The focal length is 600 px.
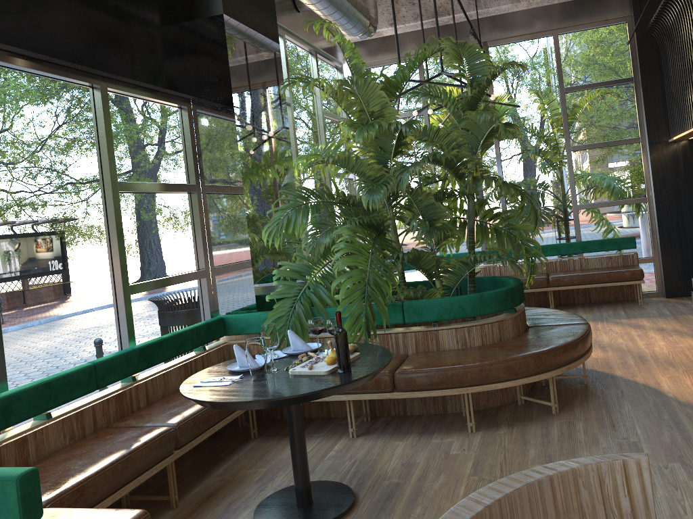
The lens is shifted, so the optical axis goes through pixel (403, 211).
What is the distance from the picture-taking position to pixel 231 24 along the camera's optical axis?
4982 millimetres

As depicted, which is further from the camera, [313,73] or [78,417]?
[313,73]

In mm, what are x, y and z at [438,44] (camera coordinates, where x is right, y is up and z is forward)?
(324, 1592, 5711)

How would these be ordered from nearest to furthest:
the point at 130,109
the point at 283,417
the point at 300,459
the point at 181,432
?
1. the point at 300,459
2. the point at 181,432
3. the point at 130,109
4. the point at 283,417

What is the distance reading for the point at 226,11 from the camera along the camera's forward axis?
16.1 feet

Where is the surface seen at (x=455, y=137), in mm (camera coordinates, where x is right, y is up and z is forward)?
(455, 650, 5273)

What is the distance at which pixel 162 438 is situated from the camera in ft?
10.6

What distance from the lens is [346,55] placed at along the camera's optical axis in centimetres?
529

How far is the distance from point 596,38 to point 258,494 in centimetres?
712

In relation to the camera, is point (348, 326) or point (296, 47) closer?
point (348, 326)

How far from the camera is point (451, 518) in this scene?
2.41ft

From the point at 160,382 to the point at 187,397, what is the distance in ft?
4.39

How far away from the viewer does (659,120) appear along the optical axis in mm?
7825

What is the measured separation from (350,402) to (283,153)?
2.55 meters

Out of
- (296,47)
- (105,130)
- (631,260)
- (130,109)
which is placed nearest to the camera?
(105,130)

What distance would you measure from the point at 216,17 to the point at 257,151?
3.71ft

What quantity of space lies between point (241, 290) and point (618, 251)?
5.40 meters

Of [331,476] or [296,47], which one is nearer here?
[331,476]

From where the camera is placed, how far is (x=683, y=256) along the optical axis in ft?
25.6

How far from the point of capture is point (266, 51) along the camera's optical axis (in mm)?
5560

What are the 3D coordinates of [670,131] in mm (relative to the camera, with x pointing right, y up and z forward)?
(3451, 1039, 7784)

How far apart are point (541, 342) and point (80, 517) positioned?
2976mm

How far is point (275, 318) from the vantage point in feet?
14.7
